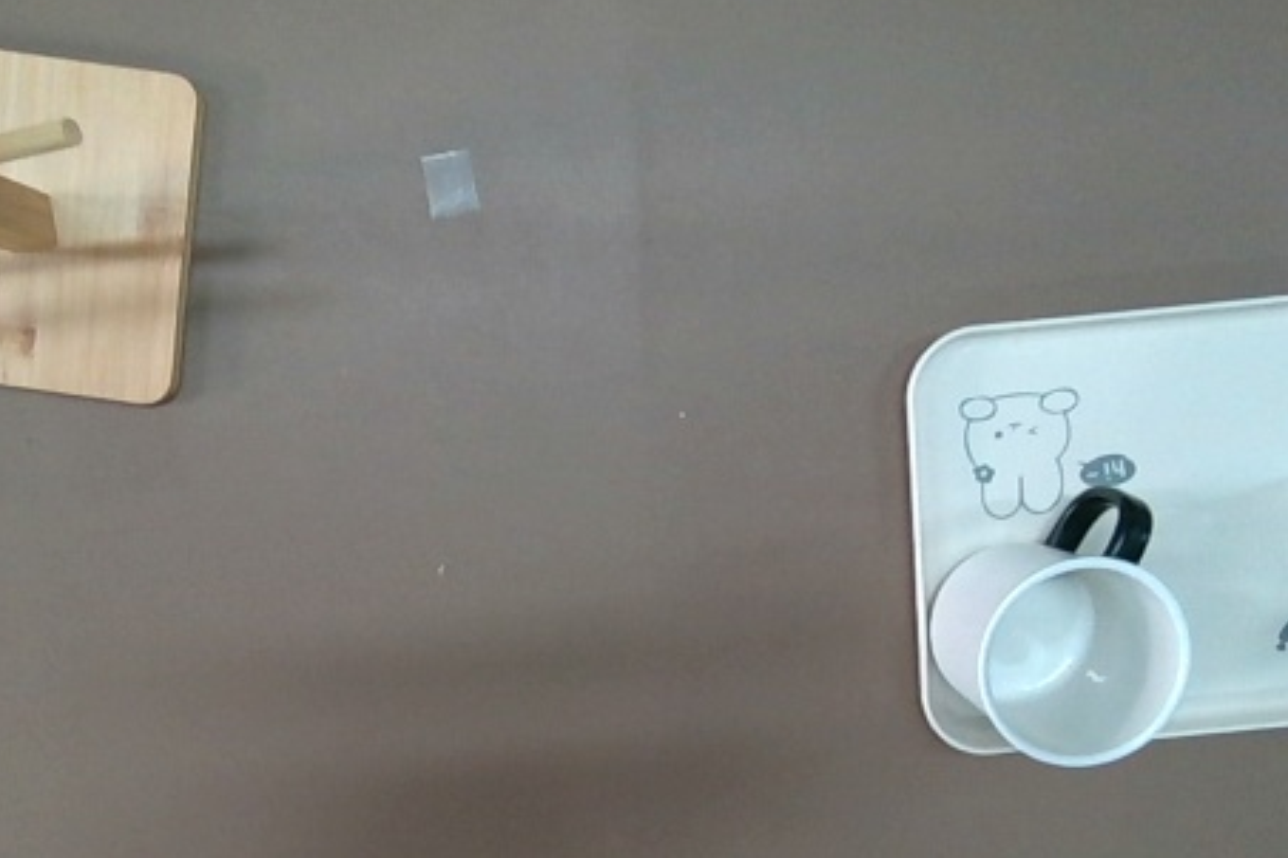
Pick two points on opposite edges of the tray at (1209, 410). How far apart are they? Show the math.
True size ≈ 22.0 cm
Edges: (1157, 309), (1195, 734)
Apparent size = √((1195 − 1157)² + (734 − 309)²) = 427 px
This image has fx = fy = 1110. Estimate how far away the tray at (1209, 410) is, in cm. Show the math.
Depth = focal length × true size / apparent size = 1110 × 22.0 / 427 = 57.2 cm
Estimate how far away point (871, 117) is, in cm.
53.3
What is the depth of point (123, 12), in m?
0.532
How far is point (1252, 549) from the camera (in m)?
0.559
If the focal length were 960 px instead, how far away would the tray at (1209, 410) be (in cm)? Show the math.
Depth = focal length × true size / apparent size = 960 × 22.0 / 427 = 49.5 cm
